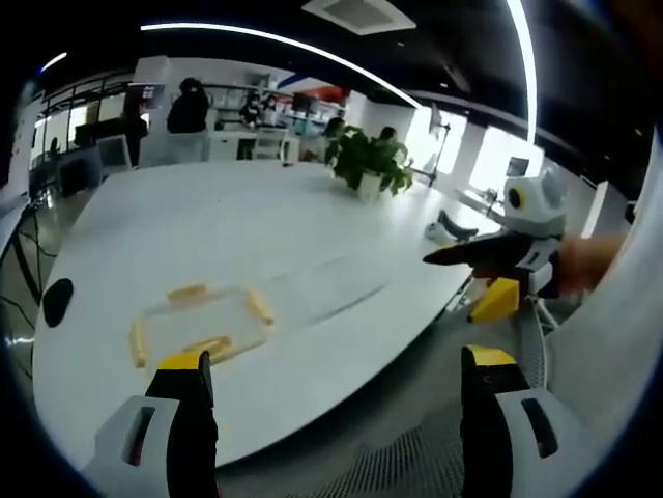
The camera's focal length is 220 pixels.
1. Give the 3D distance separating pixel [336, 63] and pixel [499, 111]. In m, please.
About 4.081 m apart.
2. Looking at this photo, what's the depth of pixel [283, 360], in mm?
It's 239 mm away.
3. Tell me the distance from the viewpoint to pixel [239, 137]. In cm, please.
256.2 cm.
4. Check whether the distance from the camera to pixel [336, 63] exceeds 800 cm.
no
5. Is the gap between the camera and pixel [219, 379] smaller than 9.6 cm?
no
